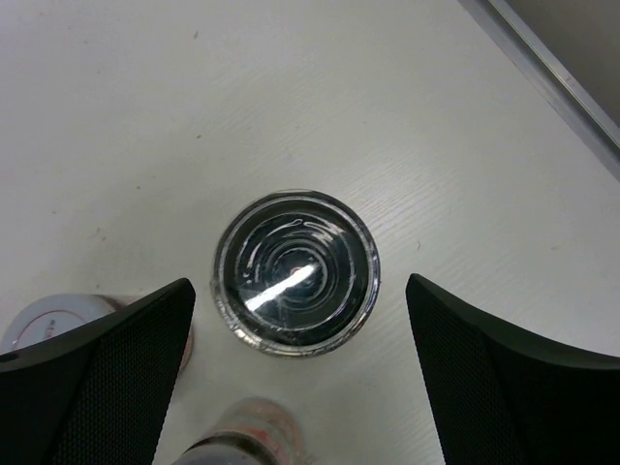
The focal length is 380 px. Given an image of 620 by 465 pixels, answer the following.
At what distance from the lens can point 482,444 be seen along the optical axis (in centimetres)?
8.4

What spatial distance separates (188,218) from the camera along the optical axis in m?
0.286

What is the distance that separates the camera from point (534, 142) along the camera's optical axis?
0.905ft

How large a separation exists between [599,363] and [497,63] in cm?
29.0

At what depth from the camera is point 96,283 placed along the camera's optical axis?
0.283 metres

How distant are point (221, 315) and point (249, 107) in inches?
6.33

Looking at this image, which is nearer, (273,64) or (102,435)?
(102,435)

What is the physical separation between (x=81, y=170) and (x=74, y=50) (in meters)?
0.110

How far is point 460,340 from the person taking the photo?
0.095 m

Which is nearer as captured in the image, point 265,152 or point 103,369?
point 103,369

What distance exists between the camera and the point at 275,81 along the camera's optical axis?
301mm

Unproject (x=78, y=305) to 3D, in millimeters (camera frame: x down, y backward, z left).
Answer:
(34, -182, 112)

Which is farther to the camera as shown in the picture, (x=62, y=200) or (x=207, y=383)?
(x=62, y=200)

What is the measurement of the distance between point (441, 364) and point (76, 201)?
0.297 metres

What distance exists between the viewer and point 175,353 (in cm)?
12.9

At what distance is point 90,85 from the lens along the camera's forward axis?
31.4 centimetres

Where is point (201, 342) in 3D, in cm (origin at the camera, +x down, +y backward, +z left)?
(7.5, -26.9, 7.8)

